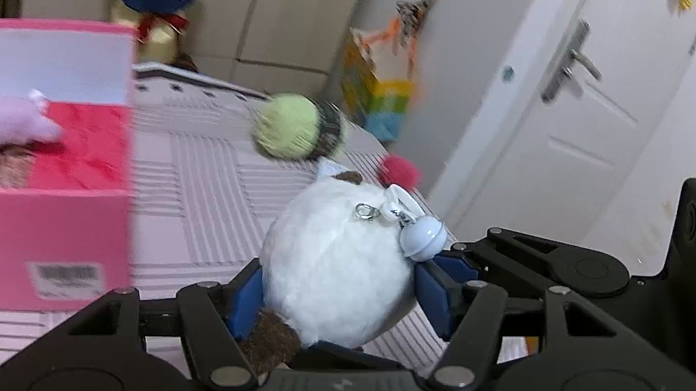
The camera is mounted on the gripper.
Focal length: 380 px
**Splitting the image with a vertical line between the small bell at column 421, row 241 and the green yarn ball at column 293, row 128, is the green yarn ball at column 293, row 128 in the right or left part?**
left

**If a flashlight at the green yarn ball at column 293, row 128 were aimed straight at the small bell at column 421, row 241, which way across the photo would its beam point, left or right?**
right

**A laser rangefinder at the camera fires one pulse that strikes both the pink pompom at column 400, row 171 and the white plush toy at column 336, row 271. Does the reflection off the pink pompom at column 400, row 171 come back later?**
yes

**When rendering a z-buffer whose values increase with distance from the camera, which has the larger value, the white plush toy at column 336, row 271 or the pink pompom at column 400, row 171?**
the pink pompom

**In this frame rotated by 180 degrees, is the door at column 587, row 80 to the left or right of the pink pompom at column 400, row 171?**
left

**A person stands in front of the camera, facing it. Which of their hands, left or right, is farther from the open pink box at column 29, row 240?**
left

